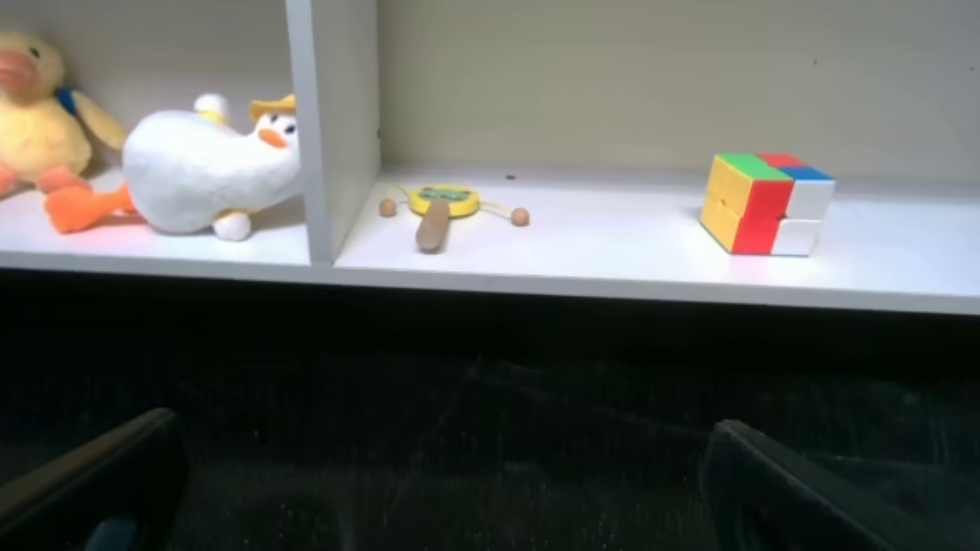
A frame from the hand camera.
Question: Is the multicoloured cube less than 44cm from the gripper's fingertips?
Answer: Yes

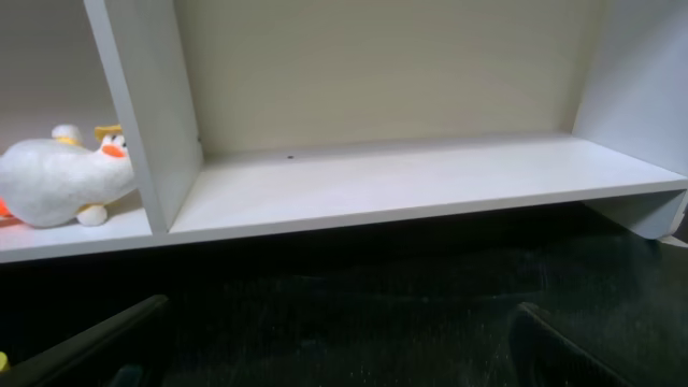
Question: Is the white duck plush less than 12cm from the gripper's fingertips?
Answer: No

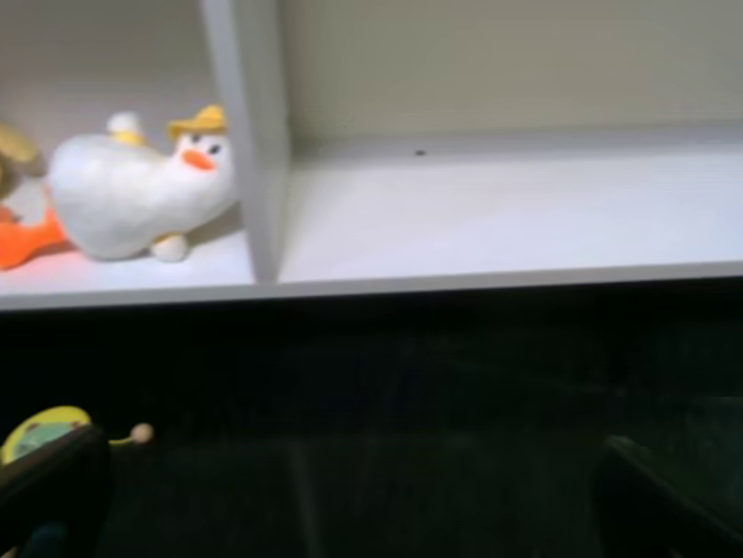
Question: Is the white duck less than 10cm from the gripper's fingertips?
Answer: No

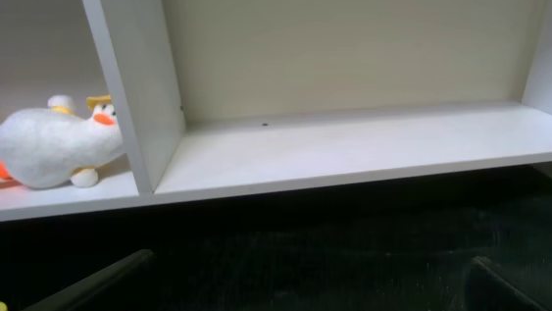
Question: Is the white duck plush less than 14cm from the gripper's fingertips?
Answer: No

